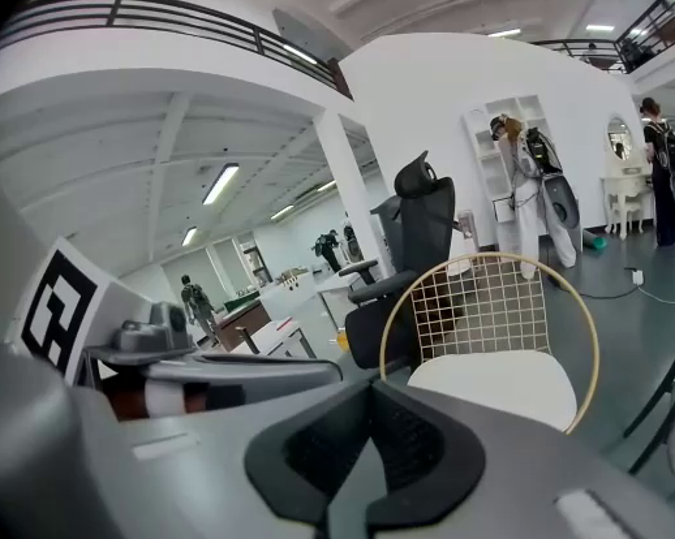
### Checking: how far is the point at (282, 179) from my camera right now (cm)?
422.9 cm

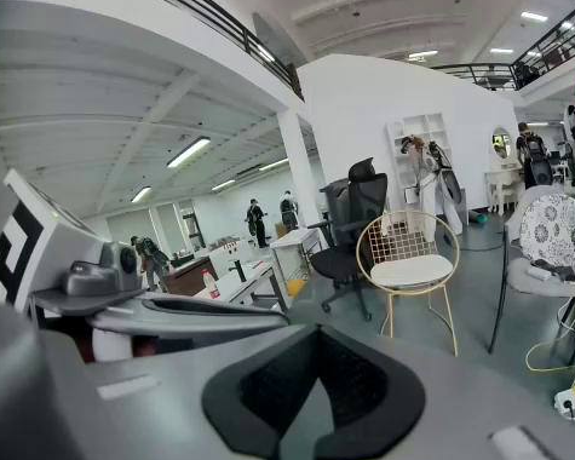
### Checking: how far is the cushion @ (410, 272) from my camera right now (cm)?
72.5 cm

